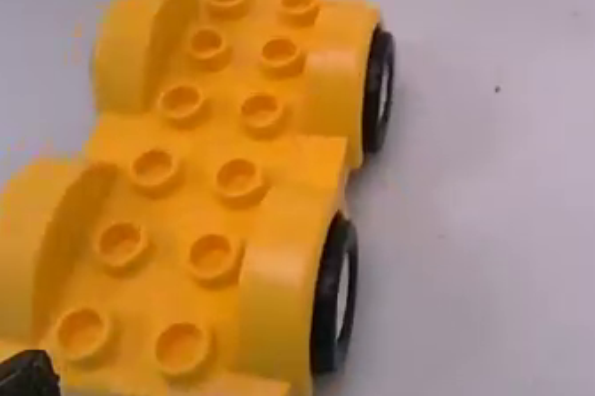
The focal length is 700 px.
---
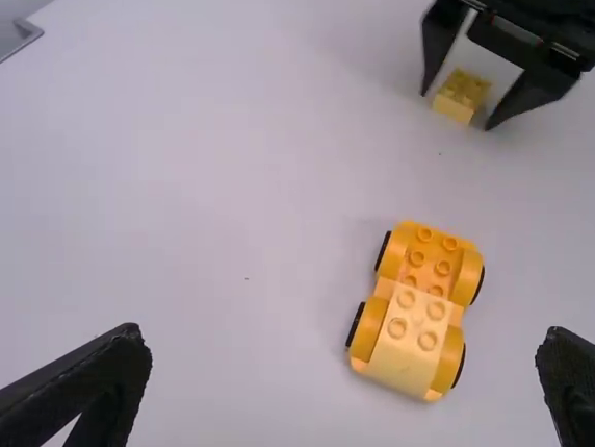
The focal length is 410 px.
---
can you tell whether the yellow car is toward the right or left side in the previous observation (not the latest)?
left
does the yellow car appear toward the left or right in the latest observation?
right
